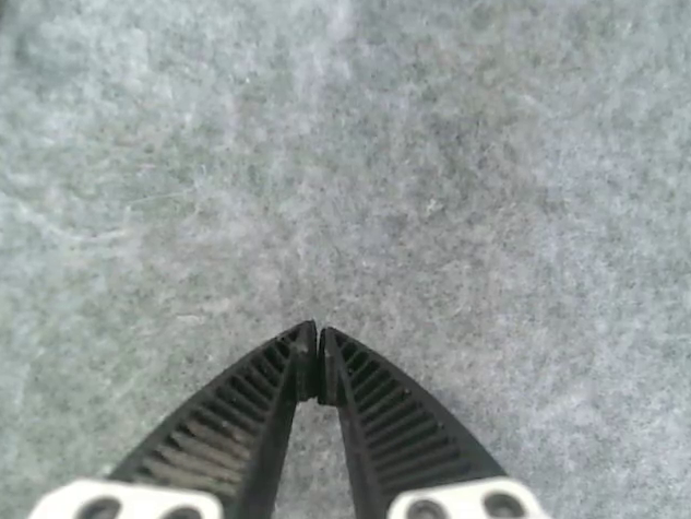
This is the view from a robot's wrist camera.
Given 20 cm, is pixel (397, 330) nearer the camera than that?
yes
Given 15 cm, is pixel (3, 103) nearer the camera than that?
yes
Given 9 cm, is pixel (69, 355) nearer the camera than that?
no
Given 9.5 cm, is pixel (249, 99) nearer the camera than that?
no
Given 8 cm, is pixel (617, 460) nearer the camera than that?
no
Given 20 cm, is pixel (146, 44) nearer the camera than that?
yes
